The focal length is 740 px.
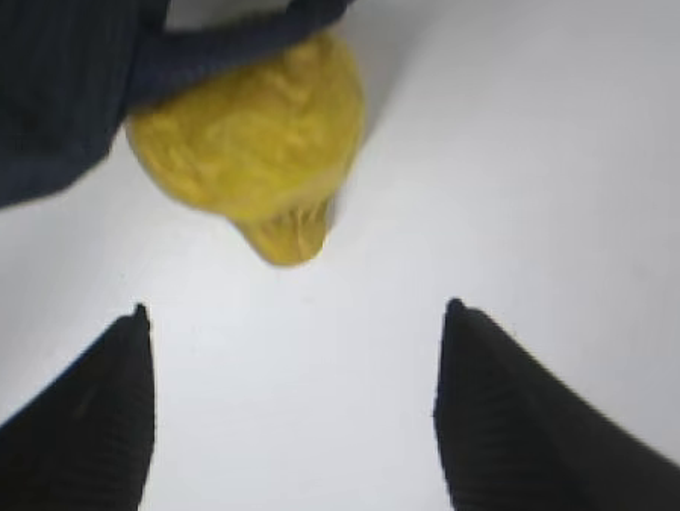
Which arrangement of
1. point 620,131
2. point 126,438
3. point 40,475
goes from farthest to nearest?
1. point 620,131
2. point 126,438
3. point 40,475

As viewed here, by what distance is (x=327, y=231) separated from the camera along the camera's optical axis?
305mm

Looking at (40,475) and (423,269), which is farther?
(423,269)

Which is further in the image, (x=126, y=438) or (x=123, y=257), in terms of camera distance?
(x=123, y=257)

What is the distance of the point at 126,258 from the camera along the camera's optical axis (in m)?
0.311

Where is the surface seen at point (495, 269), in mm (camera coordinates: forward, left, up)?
(307, -63, -5)

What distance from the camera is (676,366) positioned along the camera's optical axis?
31.4cm

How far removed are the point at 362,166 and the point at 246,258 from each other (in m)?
0.062

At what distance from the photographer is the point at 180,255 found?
1.018ft

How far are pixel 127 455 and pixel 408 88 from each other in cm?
21.9

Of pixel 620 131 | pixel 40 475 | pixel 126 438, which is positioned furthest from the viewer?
pixel 620 131

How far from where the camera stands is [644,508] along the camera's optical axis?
72 mm

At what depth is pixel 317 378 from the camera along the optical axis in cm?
31.8

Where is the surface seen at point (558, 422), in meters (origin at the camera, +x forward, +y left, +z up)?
(0.088, -0.025, -0.019)

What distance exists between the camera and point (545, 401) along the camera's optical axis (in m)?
0.092

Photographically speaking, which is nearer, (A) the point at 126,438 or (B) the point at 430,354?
(A) the point at 126,438

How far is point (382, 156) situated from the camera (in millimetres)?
299

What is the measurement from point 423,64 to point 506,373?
21.5 cm

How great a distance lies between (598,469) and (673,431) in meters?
0.269

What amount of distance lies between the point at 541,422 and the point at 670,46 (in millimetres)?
247

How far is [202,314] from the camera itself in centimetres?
31.4

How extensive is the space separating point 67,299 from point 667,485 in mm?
281

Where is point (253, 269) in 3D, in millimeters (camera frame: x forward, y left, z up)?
(310, 36, -6)
